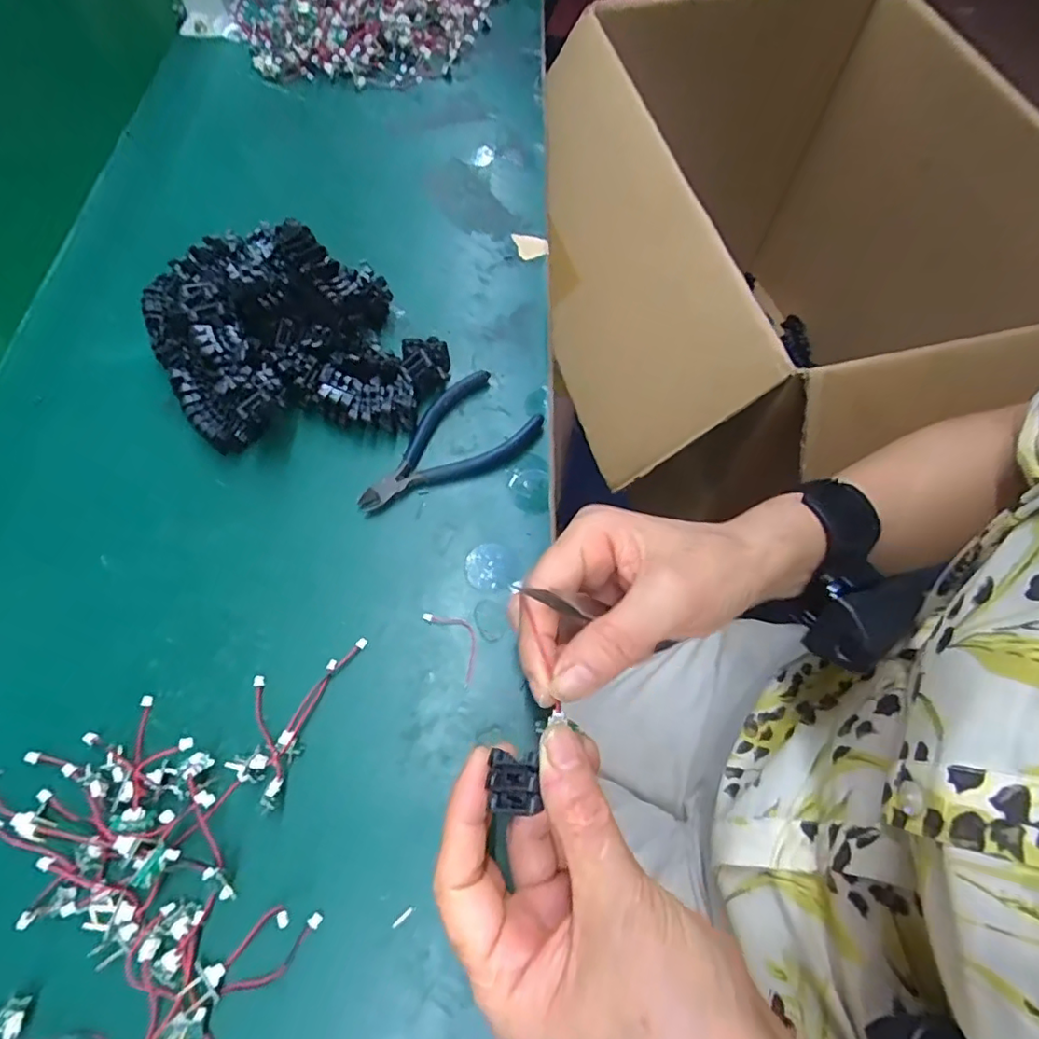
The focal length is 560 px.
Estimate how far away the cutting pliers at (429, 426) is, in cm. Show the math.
Edges: (489, 373), (361, 510)
Physical span across the line of sight ≈ 11.4 cm
Span in the image = √((489 − 361)² + (510 − 373)²) = 187 px
Distance from the camera = focal length × physical span ÷ span in the image = 560 × 11.4 ÷ 187 = 34.1 cm
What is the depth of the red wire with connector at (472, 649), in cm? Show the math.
Edges: (423, 613), (469, 684)
Physical span across the line of sight ≈ 4.4 cm
Span in the image = √((469 − 423)² + (684 − 613)²) = 85 px
Distance from the camera = focal length × physical span ÷ span in the image = 560 × 4.4 ÷ 85 = 29.0 cm
